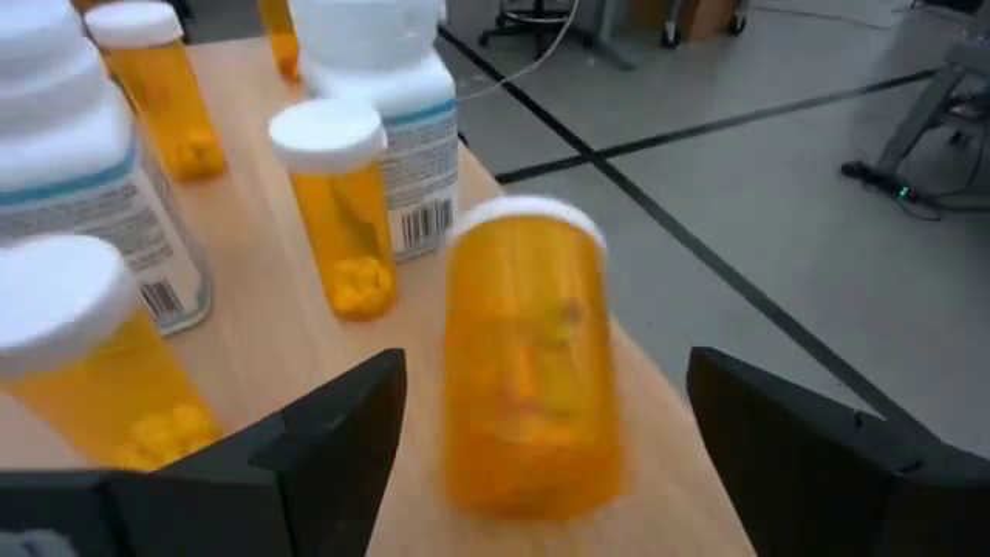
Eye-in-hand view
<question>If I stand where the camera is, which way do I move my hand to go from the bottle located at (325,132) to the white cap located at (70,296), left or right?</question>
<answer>left</answer>
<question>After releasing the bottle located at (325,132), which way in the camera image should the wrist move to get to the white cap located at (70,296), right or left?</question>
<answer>left</answer>
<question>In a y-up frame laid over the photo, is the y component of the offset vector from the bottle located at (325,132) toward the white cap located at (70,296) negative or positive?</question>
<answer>negative</answer>
